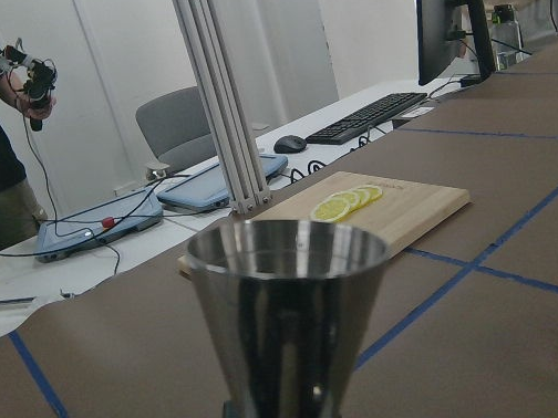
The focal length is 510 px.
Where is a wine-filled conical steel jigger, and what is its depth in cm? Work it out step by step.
Location: (287, 288)
Opposite edges: (206, 319), (367, 319)
Size in the image = 367 - 206 = 161 px
Actual size ≈ 6.0 cm
Depth = focal length × actual size / size in the image = 510 × 6.0 / 161 = 19.0 cm
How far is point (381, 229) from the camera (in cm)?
64.2
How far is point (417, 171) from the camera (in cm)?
83.6
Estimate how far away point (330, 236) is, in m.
0.23
